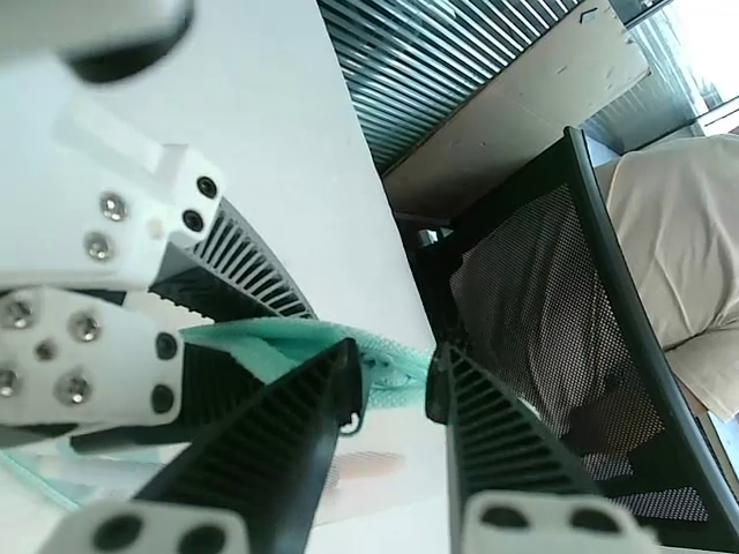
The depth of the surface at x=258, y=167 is 396 millimeters.
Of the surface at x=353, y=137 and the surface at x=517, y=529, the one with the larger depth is the surface at x=353, y=137.
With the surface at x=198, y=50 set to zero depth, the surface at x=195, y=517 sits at -319 millimeters.
